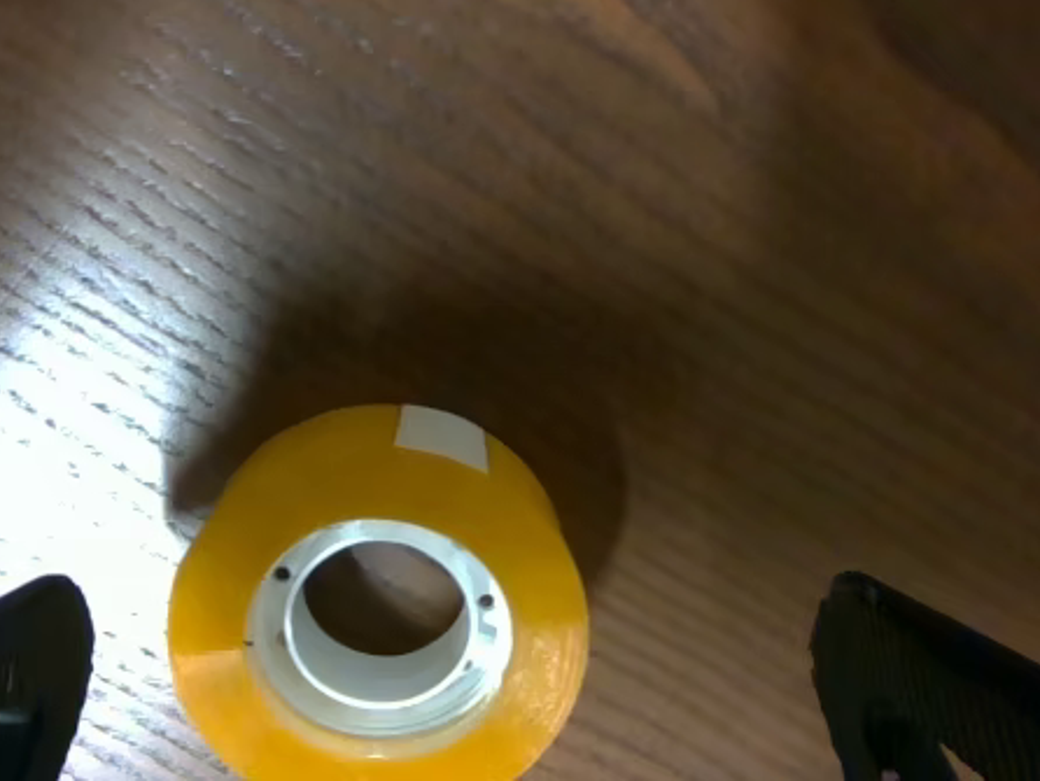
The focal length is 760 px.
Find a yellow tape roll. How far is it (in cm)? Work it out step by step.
Position in the image: (388, 474)
Edge pixels: (173, 593), (581, 593)
Span in pixels = 581 − 173 = 408 px
Physical span ≈ 5.2 cm
Depth = focal length × physical span ÷ span in pixels = 760 × 5.2 ÷ 408 = 9.7 cm
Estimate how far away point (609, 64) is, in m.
0.102
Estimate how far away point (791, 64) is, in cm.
10.2
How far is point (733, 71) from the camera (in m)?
0.102
